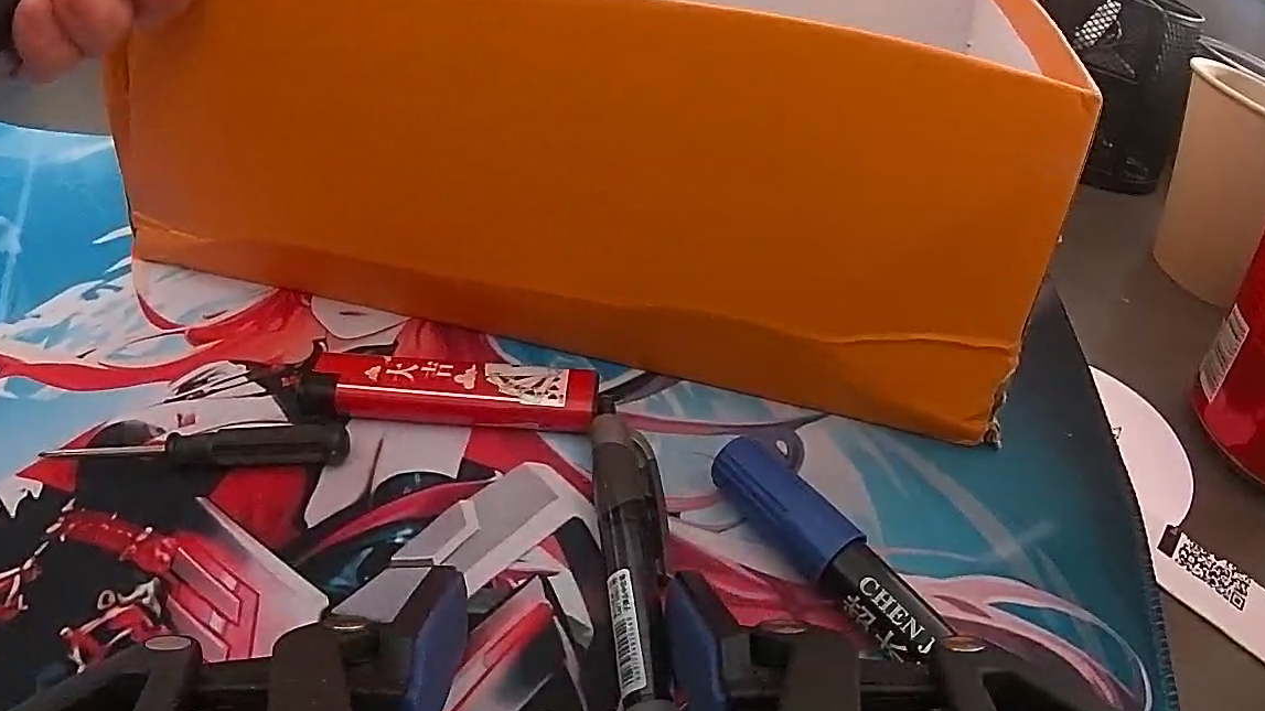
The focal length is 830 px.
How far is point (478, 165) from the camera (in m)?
0.205
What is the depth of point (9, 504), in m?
0.192
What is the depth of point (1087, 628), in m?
0.164
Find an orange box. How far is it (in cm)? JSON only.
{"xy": [783, 159], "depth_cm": 17.7}
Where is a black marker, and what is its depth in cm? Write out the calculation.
Pixel: (752, 477)
Opposite edges: (805, 574), (853, 524)
Span in pixels = √((853 - 805)² + (574 - 524)²) = 69 px
Real span ≈ 1.5 cm
Distance = focal length · real span / span in pixels = 830 · 1.5 / 69 = 18.0 cm
